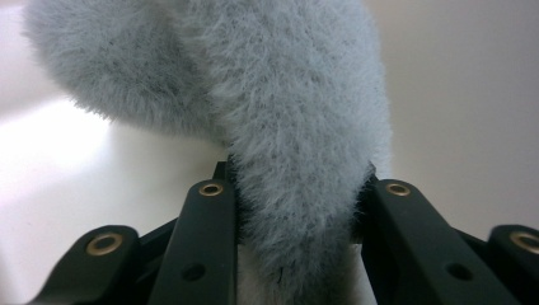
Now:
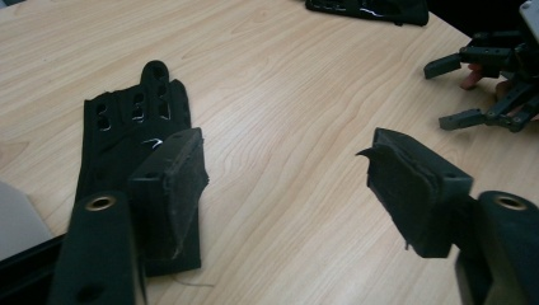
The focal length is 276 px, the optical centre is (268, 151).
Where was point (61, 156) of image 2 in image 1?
out of view
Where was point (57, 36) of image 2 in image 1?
out of view
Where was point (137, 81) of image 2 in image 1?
out of view
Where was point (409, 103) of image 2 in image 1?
out of view
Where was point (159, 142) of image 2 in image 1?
out of view
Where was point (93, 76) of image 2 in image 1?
out of view
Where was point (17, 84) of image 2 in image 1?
out of view
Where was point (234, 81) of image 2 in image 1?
out of view
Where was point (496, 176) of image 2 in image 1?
out of view
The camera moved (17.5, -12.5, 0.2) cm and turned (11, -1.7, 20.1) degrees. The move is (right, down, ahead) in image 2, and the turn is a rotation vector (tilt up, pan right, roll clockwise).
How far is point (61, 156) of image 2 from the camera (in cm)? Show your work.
Match in image 1: out of view, so can't triangulate
Depth ≈ 24.8 cm
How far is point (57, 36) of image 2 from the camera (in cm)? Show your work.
Match in image 1: out of view, so can't triangulate
Depth ≈ 31.2 cm
